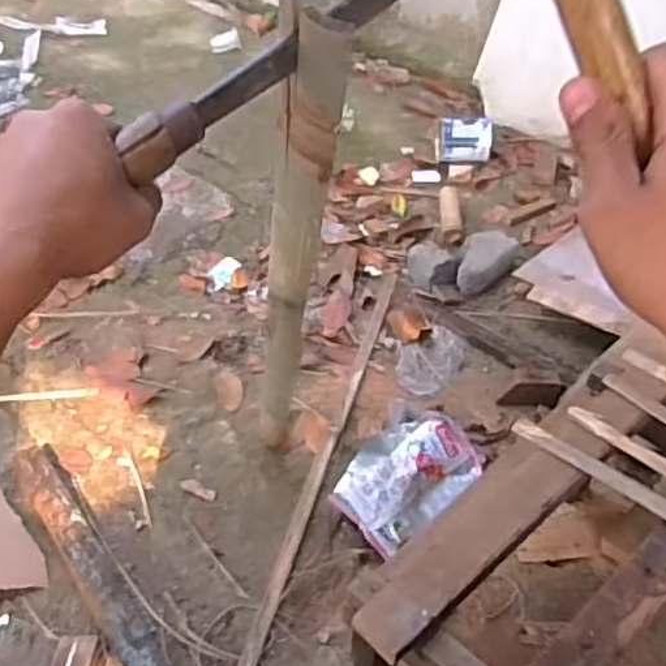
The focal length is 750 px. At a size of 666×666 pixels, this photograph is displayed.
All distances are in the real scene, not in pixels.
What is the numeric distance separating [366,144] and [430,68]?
0.49 metres

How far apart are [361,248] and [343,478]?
2.270ft

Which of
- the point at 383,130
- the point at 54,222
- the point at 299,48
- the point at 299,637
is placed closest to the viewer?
the point at 54,222

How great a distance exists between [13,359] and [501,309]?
104.9cm

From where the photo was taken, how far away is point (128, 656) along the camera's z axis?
1.04 m

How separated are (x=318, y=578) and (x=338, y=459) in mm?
241

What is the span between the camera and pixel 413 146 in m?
2.18

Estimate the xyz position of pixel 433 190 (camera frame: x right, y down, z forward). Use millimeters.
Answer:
(249, -351, 1968)

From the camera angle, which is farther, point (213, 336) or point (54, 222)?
point (213, 336)

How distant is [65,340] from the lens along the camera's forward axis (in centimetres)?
159.0

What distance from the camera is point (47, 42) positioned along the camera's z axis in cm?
265.3

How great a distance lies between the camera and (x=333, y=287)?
5.626ft

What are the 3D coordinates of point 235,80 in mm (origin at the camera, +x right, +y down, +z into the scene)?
(-52, -131, 410)

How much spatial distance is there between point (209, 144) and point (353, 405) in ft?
3.48

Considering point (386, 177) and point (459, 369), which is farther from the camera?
point (386, 177)

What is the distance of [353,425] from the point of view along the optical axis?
143.7 centimetres

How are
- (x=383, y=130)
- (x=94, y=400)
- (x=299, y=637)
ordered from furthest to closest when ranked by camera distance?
1. (x=383, y=130)
2. (x=94, y=400)
3. (x=299, y=637)

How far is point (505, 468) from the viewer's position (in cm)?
101.3

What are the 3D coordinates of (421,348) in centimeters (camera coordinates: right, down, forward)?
(18.3, 3.5, 159.1)

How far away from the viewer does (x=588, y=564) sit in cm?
122.4

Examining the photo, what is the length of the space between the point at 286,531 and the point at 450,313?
25.81 inches

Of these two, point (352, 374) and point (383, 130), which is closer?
point (352, 374)

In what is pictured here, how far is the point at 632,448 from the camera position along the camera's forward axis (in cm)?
101.7
